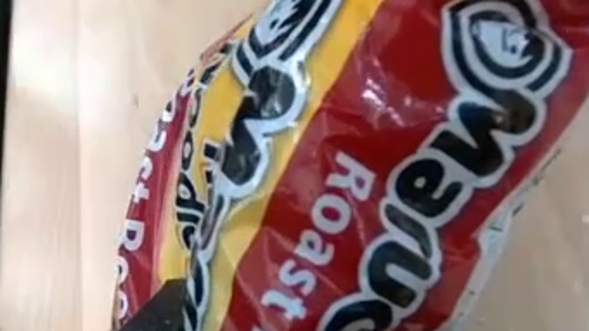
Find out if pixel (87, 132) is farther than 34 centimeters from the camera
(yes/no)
no
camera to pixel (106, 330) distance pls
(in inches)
7 inches
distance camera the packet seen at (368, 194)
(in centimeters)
6 centimeters
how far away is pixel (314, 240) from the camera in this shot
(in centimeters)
6 centimeters
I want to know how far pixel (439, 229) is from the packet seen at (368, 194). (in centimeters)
1 centimeter
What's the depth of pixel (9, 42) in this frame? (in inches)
10 inches
